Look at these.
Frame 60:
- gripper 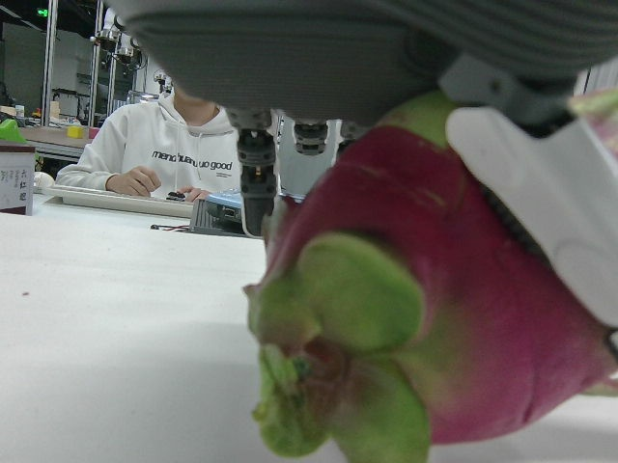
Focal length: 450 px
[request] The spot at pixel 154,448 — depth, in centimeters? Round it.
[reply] 15 centimeters
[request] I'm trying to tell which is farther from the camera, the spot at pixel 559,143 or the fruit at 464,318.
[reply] The fruit at 464,318
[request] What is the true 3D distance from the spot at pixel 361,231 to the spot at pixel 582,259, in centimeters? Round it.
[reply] 4 centimeters
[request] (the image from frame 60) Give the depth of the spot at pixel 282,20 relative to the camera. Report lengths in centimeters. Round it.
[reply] 8 centimeters
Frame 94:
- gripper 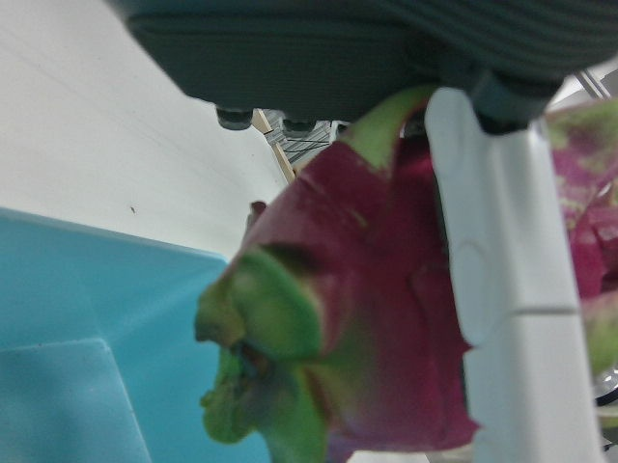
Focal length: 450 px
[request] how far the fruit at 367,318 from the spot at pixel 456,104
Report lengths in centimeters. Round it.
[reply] 5 centimeters
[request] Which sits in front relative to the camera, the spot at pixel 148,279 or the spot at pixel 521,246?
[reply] The spot at pixel 521,246
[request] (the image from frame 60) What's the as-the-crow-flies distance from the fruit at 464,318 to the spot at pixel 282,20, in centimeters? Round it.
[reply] 7 centimeters
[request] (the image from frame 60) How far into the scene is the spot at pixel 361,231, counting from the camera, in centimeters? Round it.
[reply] 9 centimeters
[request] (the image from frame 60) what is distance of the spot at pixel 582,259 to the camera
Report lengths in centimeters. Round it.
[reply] 7 centimeters
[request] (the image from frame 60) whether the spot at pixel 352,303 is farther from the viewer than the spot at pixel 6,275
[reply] No
